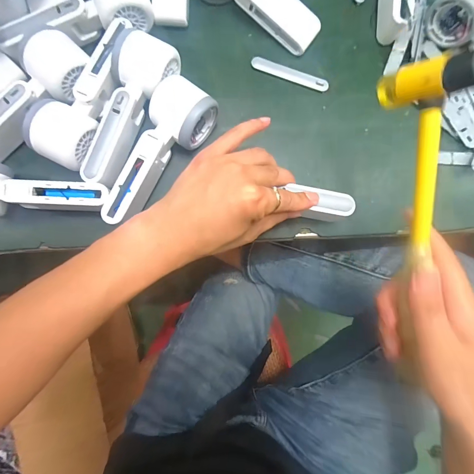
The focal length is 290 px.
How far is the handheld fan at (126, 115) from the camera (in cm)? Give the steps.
Edge pixels: (162, 41), (81, 178)
Real size ≈ 17.2 cm
Size in the image = √((162 − 81)² + (178 − 41)²) = 159 px
Distance = focal length × real size ÷ size in the image = 290 × 17.2 ÷ 159 = 31.4 cm
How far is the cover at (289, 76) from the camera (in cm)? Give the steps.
Edge pixels: (251, 61), (328, 88)
Real size ≈ 9.9 cm
Size in the image = √((328 − 251)² + (88 − 61)²) = 82 px
Distance = focal length × real size ÷ size in the image = 290 × 9.9 ÷ 82 = 35.0 cm
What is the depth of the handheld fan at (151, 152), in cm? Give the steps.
Edge pixels: (180, 75), (114, 224)
Real size ≈ 17.5 cm
Size in the image = √((180 − 114)² + (224 − 75)²) = 163 px
Distance = focal length × real size ÷ size in the image = 290 × 17.5 ÷ 163 = 31.1 cm
